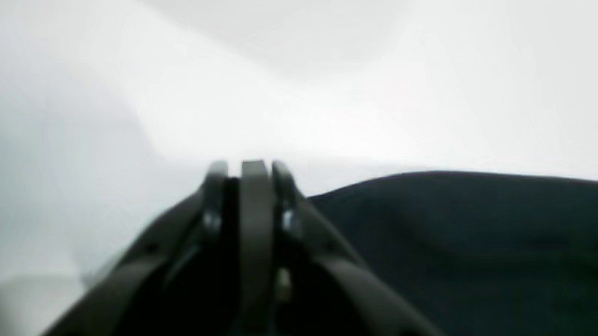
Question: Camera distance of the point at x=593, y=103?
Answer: The point at x=593, y=103 sits about 20 cm away.

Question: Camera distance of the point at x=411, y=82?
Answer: The point at x=411, y=82 sits about 19 cm away.

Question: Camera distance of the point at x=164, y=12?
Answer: The point at x=164, y=12 sits about 18 cm away.

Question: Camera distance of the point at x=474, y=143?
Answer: The point at x=474, y=143 sits about 19 cm away.

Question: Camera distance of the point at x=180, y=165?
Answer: The point at x=180, y=165 sits about 17 cm away.

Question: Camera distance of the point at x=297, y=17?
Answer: The point at x=297, y=17 sits about 19 cm away.

